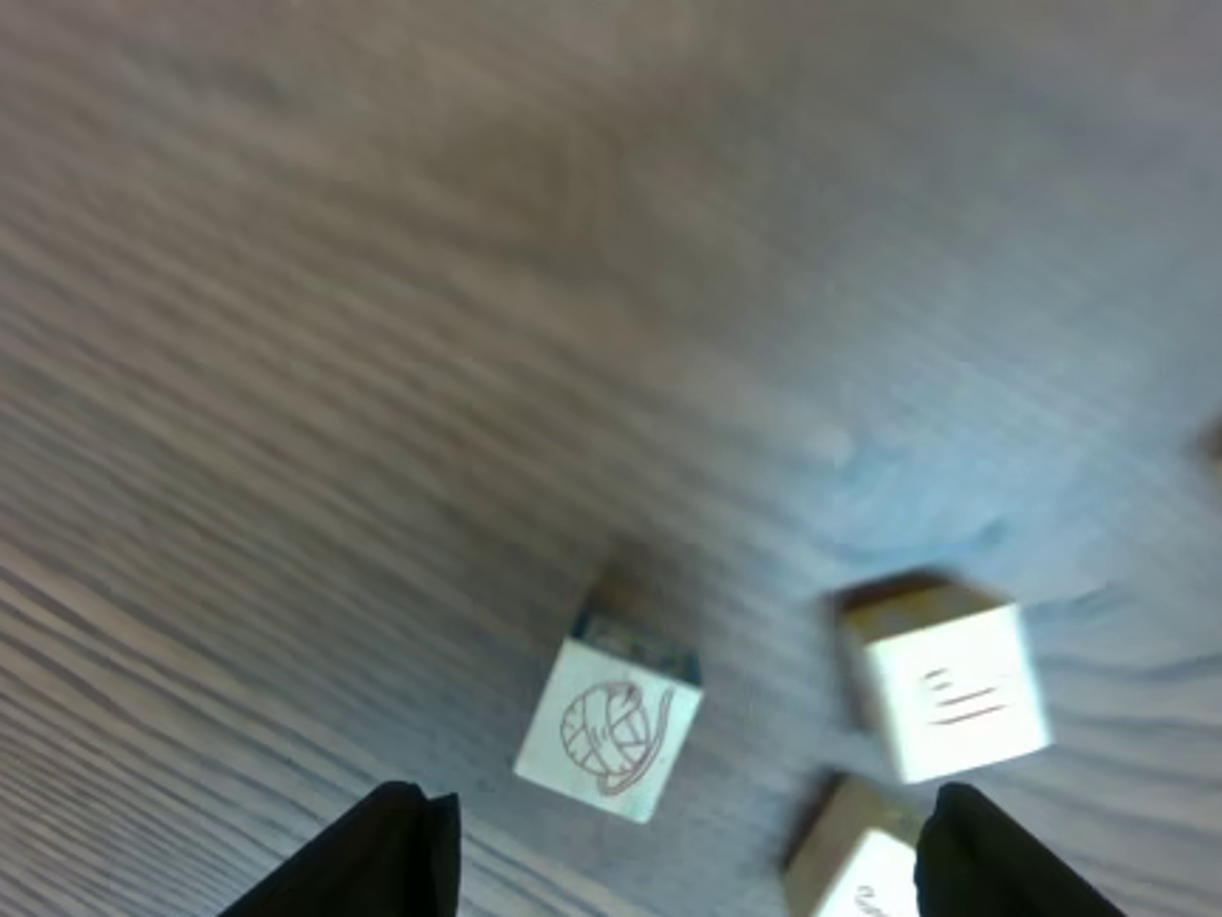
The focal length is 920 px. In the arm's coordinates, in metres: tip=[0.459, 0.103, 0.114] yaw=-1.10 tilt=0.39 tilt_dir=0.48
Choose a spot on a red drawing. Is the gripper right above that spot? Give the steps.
Red drawing: at (612, 737)
Spot straight below the gripper: (654, 644)
Error right in the picture ≈ -0.008 m
Error up in the picture ≈ -0.016 m
Picture right, in the arm's axes = (cos(yaw), sin(yaw)) = (cos(-1.10), sin(-1.10)) = (0.454, -0.891)
Picture up, in the arm's axes = (-sin(yaw), cos(yaw)) = (0.891, 0.454)
Move = error right · picture right + error up · picture up = -0.008 · (0.454, -0.891) + (-0.016) · (0.891, 0.454) = (-0.018, 0.000) m
Target = tip + move = (0.459, 0.103) + (-0.018, 0.000) = (0.441, 0.103) m
Length of the move = √((-0.018)² + 0.000²) = 0.018 m
Lined up (within 0.02 m)? 0.018 < 0.02, so yes
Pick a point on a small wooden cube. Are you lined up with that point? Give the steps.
Small wooden cube: at (626, 683)
Spot straight below the gripper: (654, 644)
Error right in the picture ≈ -0.005 m
Error up in the picture ≈ -0.005 m
Picture right, in the arm's axes = (cos(yaw), sin(yaw)) = (cos(-1.10), sin(-1.10)) = (0.454, -0.891)
Picture up, in the arm's axes = (-sin(yaw), cos(yaw)) = (0.891, 0.454)
Move = error right · picture right + error up · picture up = -0.005 · (0.454, -0.891) + (-0.005) · (0.891, 0.454) = (-0.007, 0.002) m
Target = tip + move = (0.459, 0.103) + (-0.007, 0.002) = (0.452, 0.105) m
Length of the move = √((-0.007)² + 0.002²) = 0.007 m
Lined up (within 0.02 m)? 0.007 < 0.02, so yes
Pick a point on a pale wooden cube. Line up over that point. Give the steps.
Pale wooden cube: at (852, 873)
Spot straight below the gripper: (654, 644)
Error right in the picture ≈ 0.040 m
Error up in the picture ≈ -0.044 m
Picture right, in the arm's axes = (cos(yaw), sin(yaw)) = (cos(-1.10), sin(-1.10)) = (0.454, -0.891)
Picture up, in the arm's axes = (-sin(yaw), cos(yaw)) = (0.891, 0.454)
Move = error right · picture right + error up · picture up = 0.040 · (0.454, -0.891) + (-0.044) · (0.891, 0.454) = (-0.021, -0.056) m
Target = tip + move = (0.459, 0.103) + (-0.021, -0.056) = (0.438, 0.047) m
Length of the move = √((-0.021)² + (-0.056)²) = 0.060 m
Already lined up (within 0.02 m)? 0.060 ≥ 0.02, so no
